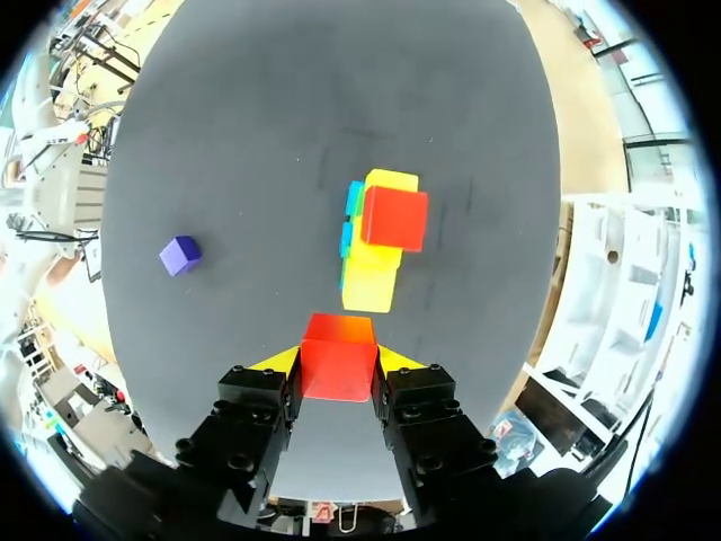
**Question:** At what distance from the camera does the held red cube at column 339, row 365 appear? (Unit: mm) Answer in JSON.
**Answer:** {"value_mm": 99}

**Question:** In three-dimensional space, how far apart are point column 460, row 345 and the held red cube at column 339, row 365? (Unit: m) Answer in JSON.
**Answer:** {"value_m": 0.218}

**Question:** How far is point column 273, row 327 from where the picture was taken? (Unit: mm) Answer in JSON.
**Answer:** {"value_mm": 242}

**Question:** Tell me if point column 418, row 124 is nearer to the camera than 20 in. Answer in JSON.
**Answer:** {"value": true}

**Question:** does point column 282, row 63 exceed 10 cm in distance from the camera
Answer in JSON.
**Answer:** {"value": true}

